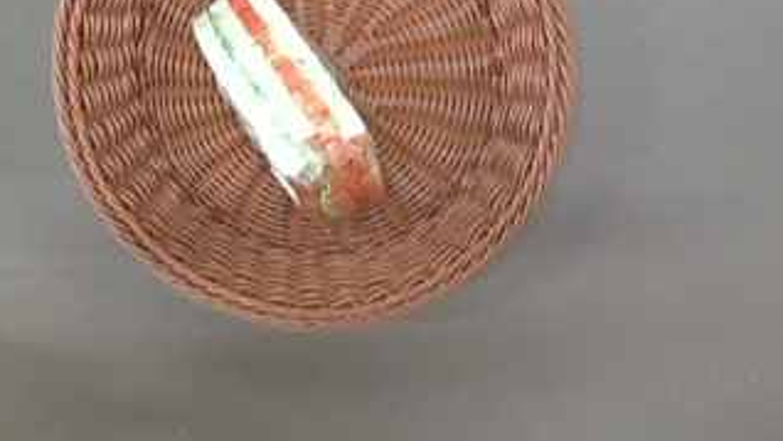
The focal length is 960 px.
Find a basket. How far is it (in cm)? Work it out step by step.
Location: (456, 6)
Opposite edges: (52, 65), (572, 65)
Size in pixels = 572 - 52 = 520 px
Actual size: about 29.2 cm
Depth = focal length * actual size / size in pixels = 960 * 29.2 / 520 = 53.9 cm
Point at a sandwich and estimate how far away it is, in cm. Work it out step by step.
Location: (289, 97)
Opposite edges: (248, 126), (328, 74)
Size in pixels = sqrt((328 - 248)^2 + (126 - 74)^2) = 95 px
Actual size: about 5.0 cm
Depth = focal length * actual size / size in pixels = 960 * 5.0 / 95 = 50.5 cm
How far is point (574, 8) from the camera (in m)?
0.585
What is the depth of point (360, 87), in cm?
58.2
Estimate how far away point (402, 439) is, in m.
0.654
